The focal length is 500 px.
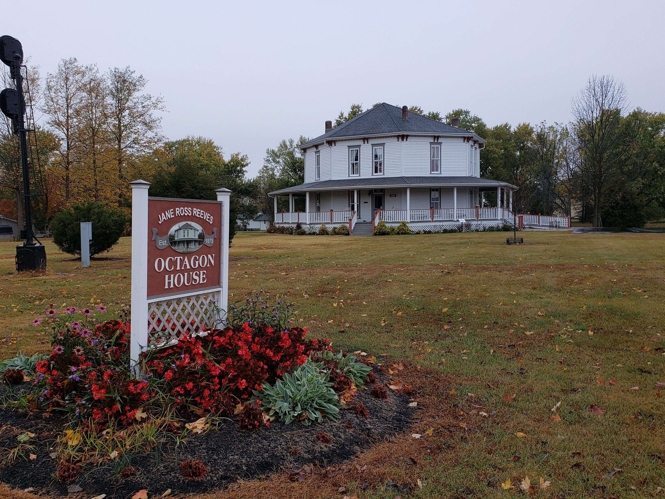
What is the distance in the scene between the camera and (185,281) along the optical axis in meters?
4.82

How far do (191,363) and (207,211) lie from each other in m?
1.57

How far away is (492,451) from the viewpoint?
159 inches

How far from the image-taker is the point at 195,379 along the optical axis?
4.32 m

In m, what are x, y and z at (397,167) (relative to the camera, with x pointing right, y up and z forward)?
(4.54, 5.80, 36.09)

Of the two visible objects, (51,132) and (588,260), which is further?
(51,132)

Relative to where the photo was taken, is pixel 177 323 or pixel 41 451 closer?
pixel 41 451

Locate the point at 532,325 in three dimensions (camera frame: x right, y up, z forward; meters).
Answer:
(3.06, -1.18, 7.92)

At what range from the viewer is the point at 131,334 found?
14.4ft

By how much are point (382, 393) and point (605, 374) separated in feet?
8.98

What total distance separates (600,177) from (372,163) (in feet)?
59.0

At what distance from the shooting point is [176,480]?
3.38 meters

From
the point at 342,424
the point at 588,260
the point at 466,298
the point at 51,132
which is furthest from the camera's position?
the point at 51,132

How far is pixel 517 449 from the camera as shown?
4.08 metres

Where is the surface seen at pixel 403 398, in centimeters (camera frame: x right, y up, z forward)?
(72, -153, 516)

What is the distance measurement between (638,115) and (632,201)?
21.3 metres

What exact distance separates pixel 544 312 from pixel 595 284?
9.09 feet

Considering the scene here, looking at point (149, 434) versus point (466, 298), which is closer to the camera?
point (149, 434)

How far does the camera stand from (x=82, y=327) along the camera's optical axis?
467 centimetres

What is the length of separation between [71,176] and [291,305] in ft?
119

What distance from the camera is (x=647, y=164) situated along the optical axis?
162ft

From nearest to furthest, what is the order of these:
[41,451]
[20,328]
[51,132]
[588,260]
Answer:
[41,451]
[20,328]
[588,260]
[51,132]

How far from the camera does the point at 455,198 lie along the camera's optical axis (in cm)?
3366
